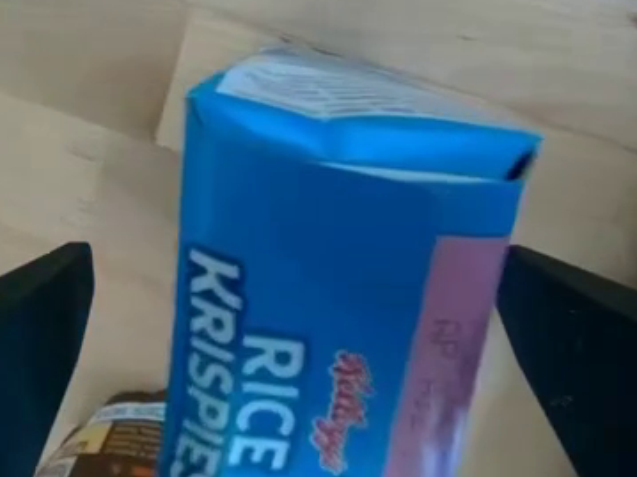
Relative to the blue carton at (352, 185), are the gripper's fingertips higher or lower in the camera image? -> lower
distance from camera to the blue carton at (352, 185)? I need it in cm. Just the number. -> 6.1
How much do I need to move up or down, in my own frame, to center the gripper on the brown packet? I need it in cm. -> down 9.5
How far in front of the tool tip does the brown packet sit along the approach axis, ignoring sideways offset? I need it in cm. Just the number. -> 4.3
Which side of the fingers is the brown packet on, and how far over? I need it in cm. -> left 5.6
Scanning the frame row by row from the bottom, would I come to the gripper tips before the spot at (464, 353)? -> no
